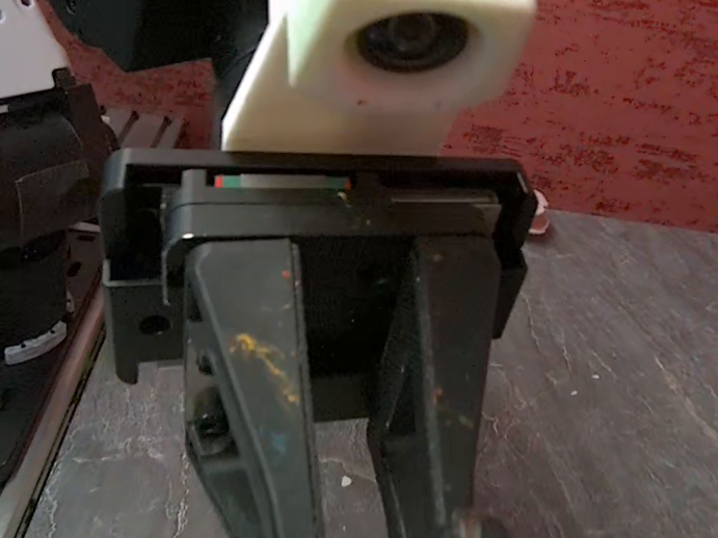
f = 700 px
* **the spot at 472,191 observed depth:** 17.7 cm.
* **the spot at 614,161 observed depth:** 75.5 cm.
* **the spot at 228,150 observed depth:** 17.4 cm.
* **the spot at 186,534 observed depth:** 37.6 cm.
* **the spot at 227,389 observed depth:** 13.8 cm.
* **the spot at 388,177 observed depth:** 17.3 cm.
